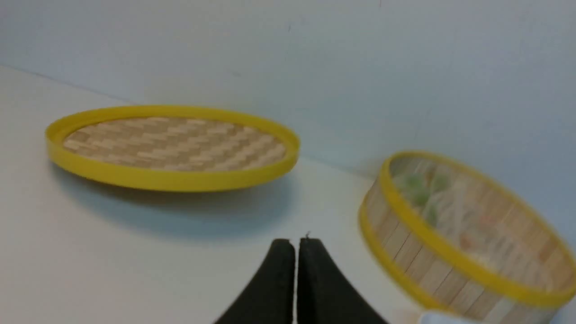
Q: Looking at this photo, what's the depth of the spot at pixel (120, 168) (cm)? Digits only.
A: 32.8
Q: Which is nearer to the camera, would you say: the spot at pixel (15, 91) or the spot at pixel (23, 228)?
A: spot at pixel (23, 228)
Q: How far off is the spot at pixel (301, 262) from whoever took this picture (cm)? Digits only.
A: 10.1
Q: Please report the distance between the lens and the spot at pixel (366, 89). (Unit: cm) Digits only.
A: 57.9
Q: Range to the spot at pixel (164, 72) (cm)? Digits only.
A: 55.9
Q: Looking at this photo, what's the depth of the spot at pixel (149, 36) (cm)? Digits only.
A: 53.3
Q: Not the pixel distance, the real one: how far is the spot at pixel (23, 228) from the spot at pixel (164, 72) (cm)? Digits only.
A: 29.5
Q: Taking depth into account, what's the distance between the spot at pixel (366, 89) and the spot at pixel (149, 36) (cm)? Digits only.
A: 30.3
